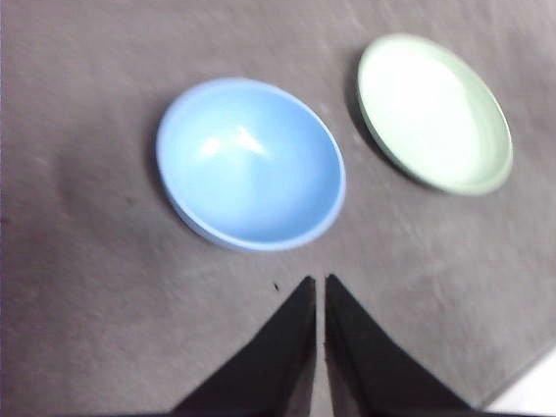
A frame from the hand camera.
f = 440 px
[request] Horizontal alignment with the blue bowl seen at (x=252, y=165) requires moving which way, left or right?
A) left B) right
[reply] A
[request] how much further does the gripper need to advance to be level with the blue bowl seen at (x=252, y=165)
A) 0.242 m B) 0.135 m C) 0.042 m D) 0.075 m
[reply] A
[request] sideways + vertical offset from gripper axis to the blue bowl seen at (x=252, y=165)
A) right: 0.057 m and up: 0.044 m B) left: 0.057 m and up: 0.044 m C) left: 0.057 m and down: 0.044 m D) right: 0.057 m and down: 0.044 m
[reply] C
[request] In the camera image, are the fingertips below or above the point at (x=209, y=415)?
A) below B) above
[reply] B
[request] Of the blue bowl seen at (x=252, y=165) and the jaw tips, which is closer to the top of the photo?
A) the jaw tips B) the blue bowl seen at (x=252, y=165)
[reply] B
